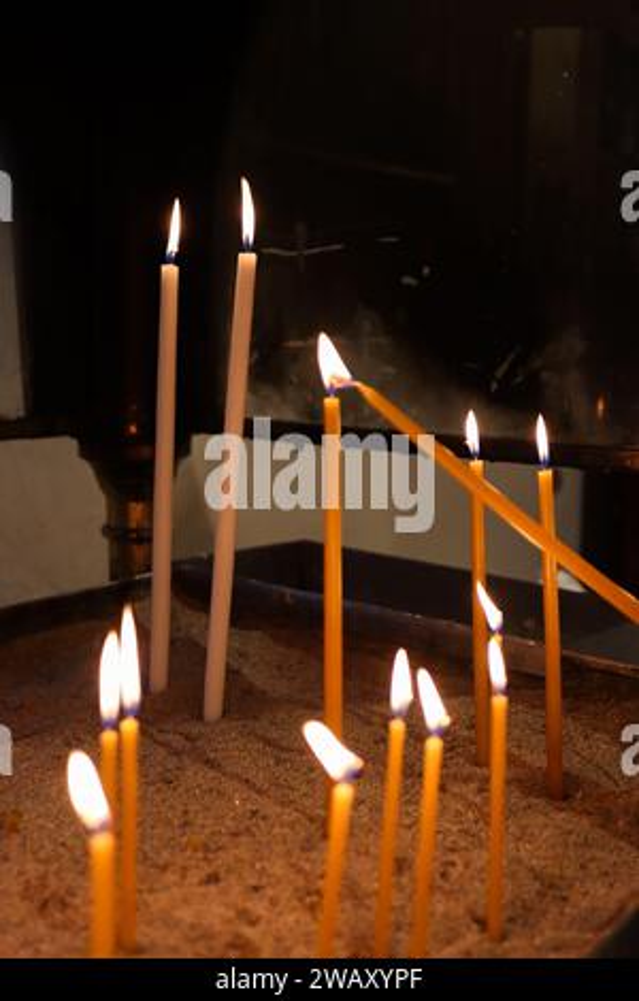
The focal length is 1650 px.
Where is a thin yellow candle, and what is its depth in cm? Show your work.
Pixel: (235, 431)
Opposite edges: (214, 716), (248, 184)
Size in pixels = sqrt((248 - 214)**2 + (716 - 184)**2) = 533 px
Physical size ~ 24.6 cm
Distance = focal length * physical size / size in pixels = 1650 * 24.6 / 533 = 76.2 cm
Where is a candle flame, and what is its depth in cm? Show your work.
Pixel: (128, 663)
Opposite edges: (126, 605), (130, 714)
Size in pixels = sqrt((130 - 126)**2 + (714 - 605)**2) = 109 px
Physical size ~ 3.9 cm
Distance = focal length * physical size / size in pixels = 1650 * 3.9 / 109 = 59.0 cm
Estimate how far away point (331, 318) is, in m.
0.966
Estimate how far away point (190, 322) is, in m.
1.041
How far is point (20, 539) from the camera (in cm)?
100.9
